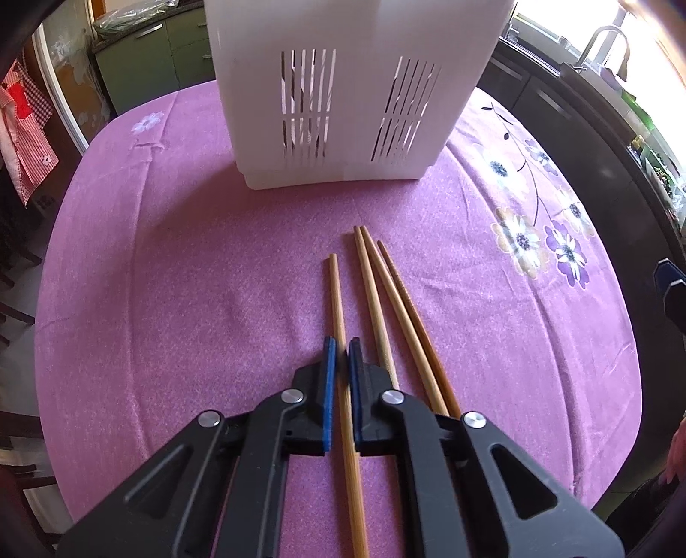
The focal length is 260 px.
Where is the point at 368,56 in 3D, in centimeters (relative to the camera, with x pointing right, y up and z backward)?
(1.3, 10.0, -8.5)

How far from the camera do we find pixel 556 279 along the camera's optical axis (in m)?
0.167

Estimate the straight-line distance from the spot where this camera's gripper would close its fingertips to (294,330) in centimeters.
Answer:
2.5

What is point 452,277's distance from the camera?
0.505ft

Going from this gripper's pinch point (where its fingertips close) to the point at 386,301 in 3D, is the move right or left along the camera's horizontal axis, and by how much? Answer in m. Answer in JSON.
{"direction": "right", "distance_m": 0.026}

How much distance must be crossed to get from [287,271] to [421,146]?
0.114 metres

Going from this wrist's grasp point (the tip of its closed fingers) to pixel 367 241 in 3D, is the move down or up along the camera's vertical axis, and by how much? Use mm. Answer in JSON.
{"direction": "up", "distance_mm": 58}

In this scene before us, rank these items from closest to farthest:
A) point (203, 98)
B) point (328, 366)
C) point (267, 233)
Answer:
point (328, 366) → point (267, 233) → point (203, 98)

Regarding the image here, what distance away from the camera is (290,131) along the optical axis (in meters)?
0.123

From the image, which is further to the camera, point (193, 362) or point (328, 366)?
point (193, 362)

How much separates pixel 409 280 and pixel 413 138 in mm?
87

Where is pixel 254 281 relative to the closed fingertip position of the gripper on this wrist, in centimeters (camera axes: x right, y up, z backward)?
(-4.6, 3.5, -0.9)

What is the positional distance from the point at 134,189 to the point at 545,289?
337mm

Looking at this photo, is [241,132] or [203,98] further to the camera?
[203,98]

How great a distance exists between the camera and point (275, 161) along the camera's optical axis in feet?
0.466

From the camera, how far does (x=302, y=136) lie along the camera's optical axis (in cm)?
12.9

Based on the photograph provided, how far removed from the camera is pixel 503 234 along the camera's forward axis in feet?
0.574

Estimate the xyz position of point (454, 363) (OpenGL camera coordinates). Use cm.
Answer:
(6.4, -4.6, -13.3)

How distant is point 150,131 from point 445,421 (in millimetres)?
327

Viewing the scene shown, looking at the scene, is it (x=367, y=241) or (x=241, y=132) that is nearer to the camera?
(x=241, y=132)

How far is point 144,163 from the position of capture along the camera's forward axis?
16.8cm

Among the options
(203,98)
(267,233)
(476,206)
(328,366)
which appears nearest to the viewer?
(328,366)

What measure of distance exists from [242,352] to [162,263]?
3.06 inches

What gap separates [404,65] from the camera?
9.0cm

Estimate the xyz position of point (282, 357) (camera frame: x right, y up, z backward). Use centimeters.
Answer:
(-2.9, -3.8, -12.6)

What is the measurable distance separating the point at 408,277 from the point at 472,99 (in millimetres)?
324

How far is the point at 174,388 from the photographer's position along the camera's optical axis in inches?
4.37
